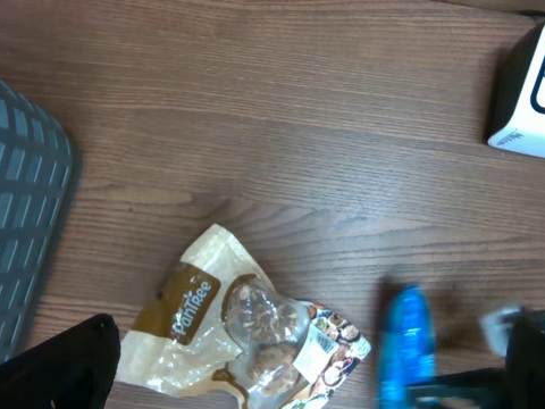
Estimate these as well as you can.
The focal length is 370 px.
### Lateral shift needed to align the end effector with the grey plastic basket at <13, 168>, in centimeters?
For the grey plastic basket at <13, 168>: 22.3cm to the left.

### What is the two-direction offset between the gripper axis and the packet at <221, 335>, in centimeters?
Aligning the claw with the packet at <221, 335> in the tool frame takes 8.2cm to the left and 19.0cm down.

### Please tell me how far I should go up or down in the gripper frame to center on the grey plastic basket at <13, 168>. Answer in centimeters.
The gripper's vertical error to the grey plastic basket at <13, 168>, expressed in its own frame, is 2.4cm down.

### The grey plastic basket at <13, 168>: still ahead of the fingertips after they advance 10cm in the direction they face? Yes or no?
yes

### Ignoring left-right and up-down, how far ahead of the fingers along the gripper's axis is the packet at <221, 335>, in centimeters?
About 18.6cm, forward only.

